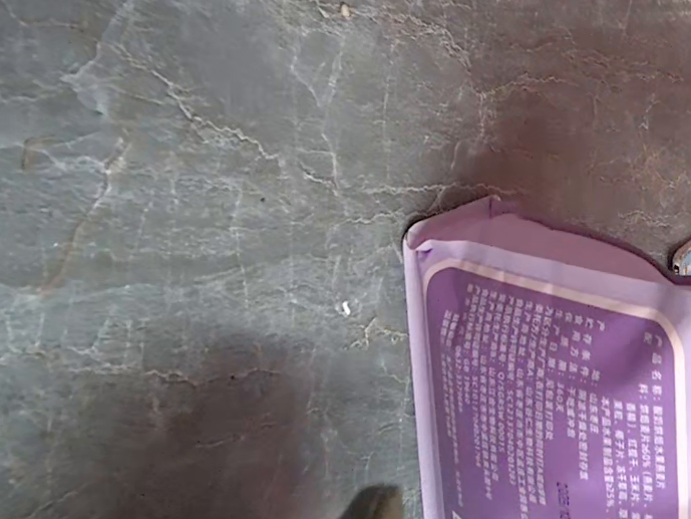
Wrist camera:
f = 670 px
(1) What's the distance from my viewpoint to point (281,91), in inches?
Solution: Point (281,91) sits about 9.5 inches away.
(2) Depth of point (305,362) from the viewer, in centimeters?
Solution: 26.7 centimeters or so.
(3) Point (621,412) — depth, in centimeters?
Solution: I'd say 22.2 centimeters.
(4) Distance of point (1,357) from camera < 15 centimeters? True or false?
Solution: False
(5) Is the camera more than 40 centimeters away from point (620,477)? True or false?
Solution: False
